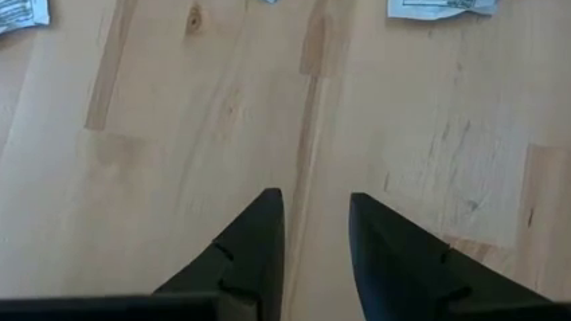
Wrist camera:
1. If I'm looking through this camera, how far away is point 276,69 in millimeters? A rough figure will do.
About 218 millimetres
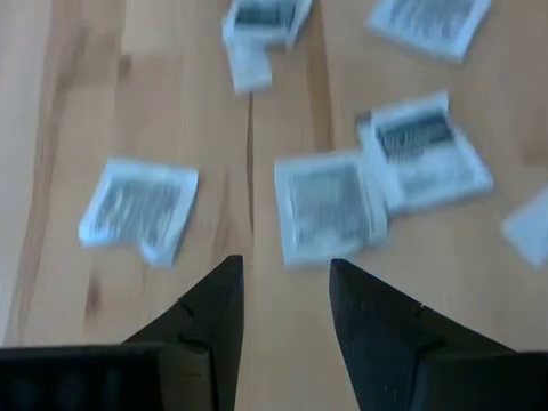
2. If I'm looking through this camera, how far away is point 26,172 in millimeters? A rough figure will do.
About 214 millimetres
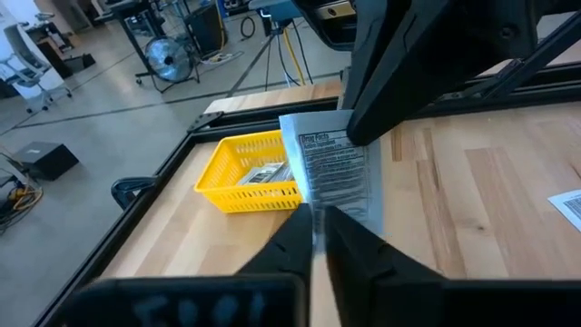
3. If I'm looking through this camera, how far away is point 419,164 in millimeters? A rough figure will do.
About 371 millimetres
